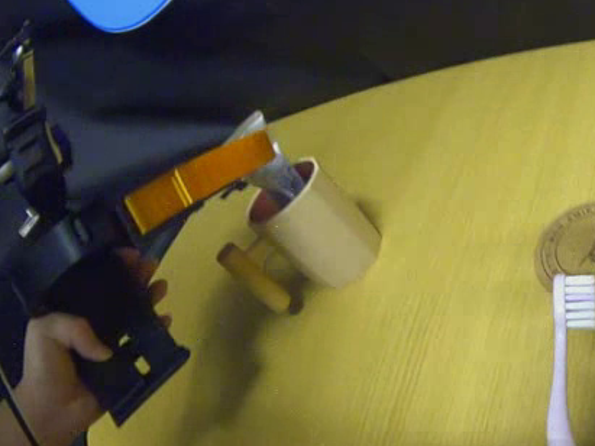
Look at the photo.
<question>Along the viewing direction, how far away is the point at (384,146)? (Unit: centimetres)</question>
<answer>56.9 cm</answer>
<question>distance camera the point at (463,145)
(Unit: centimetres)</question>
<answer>46.5 cm</answer>
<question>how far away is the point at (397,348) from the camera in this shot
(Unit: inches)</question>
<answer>13.2 in</answer>
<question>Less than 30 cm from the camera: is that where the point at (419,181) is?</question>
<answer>No</answer>
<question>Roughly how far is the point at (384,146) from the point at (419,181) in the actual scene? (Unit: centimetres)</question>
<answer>11.9 cm</answer>
